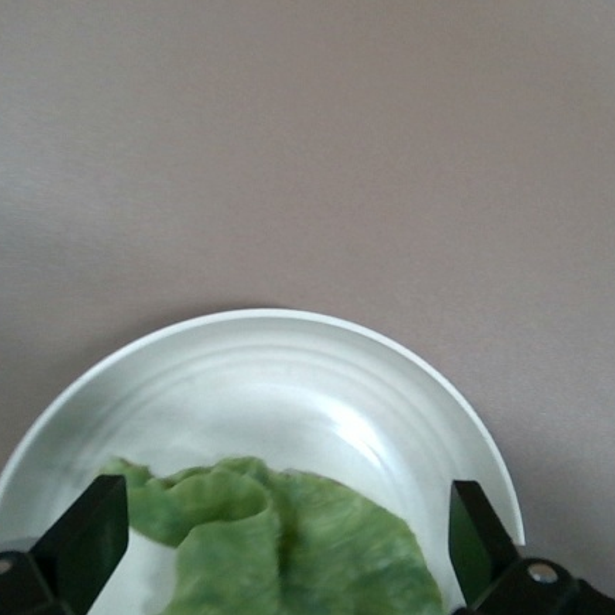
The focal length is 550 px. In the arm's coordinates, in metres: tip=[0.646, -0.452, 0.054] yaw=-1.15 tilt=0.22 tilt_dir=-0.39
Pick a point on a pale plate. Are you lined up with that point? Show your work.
Pale plate: pixel (301, 390)
Where the gripper would land: (278, 467)
Error right in the picture ≈ 0.010 m
Error up in the picture ≈ 0.030 m
Picture right, in the arm's axes = (cos(yaw), sin(yaw)) = (cos(-1.15), sin(-1.15)) = (0.408, -0.913)
Picture up, in the arm's axes = (-sin(yaw), cos(yaw)) = (0.913, 0.408)
Move = error right × picture right + error up × picture up = 0.010 × (0.408, -0.913) + 0.030 × (0.913, 0.408) = (0.031, 0.003) m
New position = tip + move = (0.646, -0.452) + (0.031, 0.003) = (0.677, -0.449) m
Length of the move = √(0.031² + 0.003²) = 0.031 m
Lined up (within 0.02 m)? 0.031 ≥ 0.02, so no
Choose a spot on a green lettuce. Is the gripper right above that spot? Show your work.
Green lettuce: pixel (283, 550)
Where the gripper would land: (278, 467)
Error right in the picture ≈ 0.001 m
Error up in the picture ≈ -0.029 m
Picture right, in the arm's axes = (cos(yaw), sin(yaw)) = (cos(-1.15), sin(-1.15)) = (0.408, -0.913)
Picture up, in the arm's axes = (-sin(yaw), cos(yaw)) = (0.913, 0.408)
Move = error right × picture right + error up × picture up = 0.001 × (0.408, -0.913) + (-0.029) × (0.913, 0.408) = (-0.026, -0.013) m
New position = tip + move = (0.646, -0.452) + (-0.026, -0.013) = (0.620, -0.465) m
Length of the move = √((-0.026)² + (-0.013)²) = 0.029 m
Lined up (within 0.02 m)? 0.029 ≥ 0.02, so no
